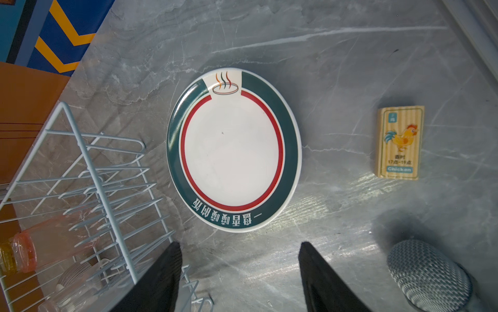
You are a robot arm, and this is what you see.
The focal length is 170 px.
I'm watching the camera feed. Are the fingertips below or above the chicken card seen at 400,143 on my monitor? below
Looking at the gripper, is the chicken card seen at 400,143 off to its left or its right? right
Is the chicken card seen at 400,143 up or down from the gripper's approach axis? up
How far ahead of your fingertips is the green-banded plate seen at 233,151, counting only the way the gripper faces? 5.5in
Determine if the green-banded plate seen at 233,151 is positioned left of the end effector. yes
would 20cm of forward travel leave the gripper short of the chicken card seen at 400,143 no
